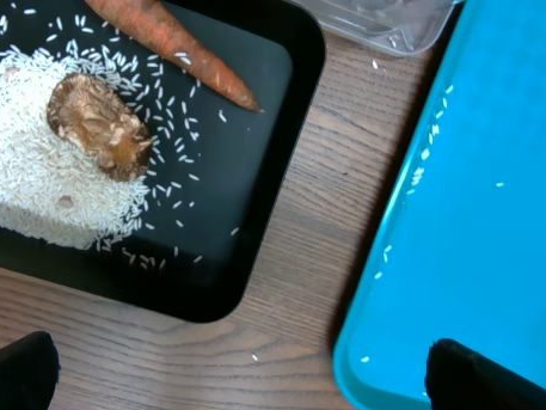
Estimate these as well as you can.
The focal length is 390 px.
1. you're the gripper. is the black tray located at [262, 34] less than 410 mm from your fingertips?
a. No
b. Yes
b
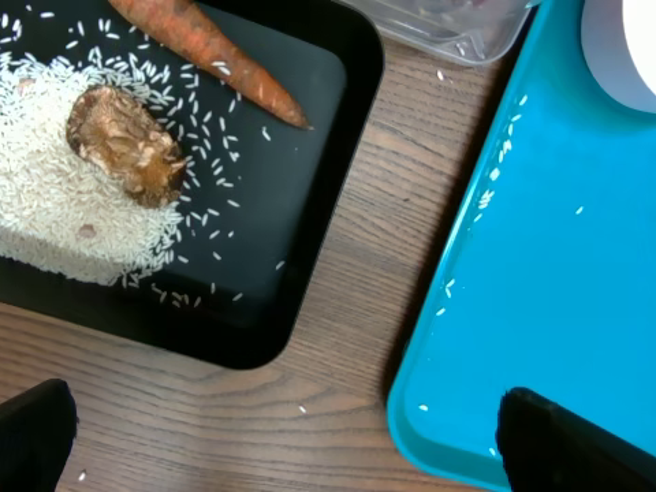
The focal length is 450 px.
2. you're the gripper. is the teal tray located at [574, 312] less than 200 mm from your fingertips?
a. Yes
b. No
b
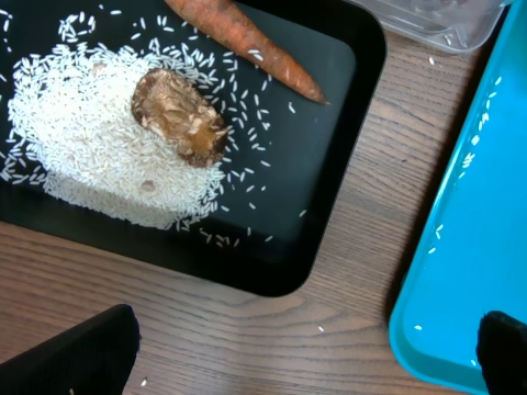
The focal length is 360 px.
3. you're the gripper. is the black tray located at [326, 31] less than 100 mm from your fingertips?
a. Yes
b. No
b
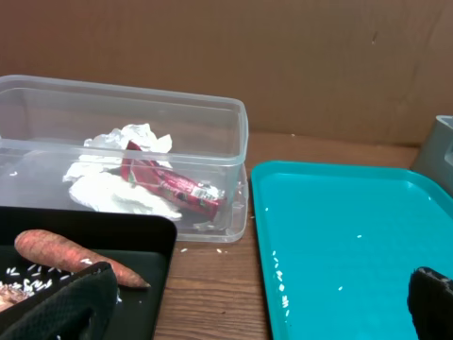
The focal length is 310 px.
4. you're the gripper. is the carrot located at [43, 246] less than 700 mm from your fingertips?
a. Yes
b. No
a
